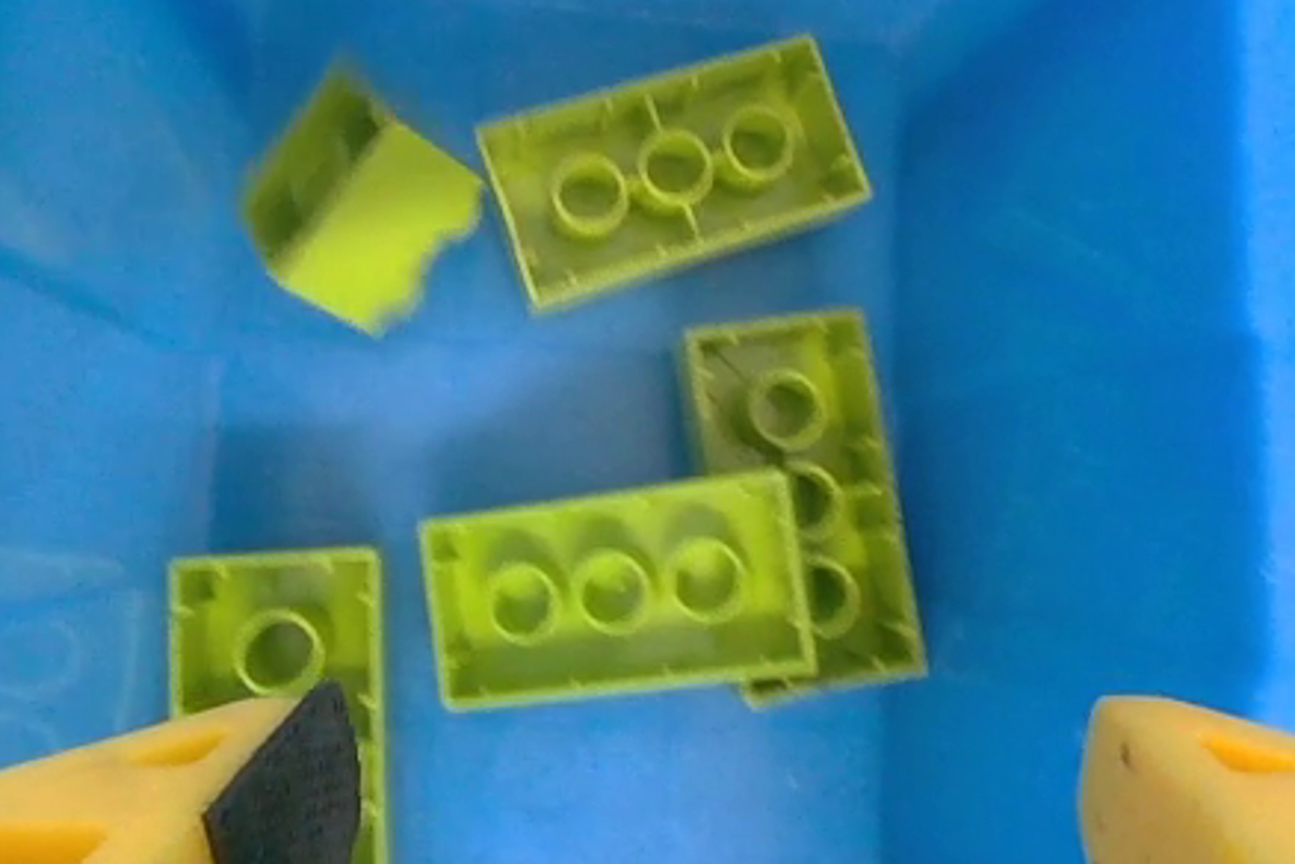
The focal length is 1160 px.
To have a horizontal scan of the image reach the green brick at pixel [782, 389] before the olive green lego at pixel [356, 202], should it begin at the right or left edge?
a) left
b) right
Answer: b) right
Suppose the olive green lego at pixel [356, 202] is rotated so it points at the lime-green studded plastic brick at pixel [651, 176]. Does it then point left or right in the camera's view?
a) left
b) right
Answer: b) right
